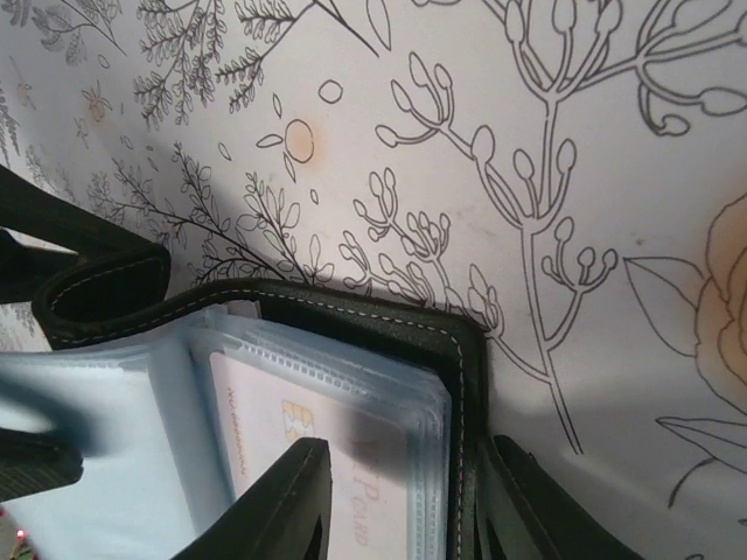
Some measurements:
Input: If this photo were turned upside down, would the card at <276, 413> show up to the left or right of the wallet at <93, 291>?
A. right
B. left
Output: B. left
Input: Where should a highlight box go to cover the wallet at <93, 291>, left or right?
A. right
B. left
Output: B. left
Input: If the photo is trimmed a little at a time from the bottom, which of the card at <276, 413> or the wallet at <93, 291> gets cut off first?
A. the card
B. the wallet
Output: A. the card
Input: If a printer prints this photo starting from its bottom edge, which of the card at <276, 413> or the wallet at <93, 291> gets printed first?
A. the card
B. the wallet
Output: A. the card
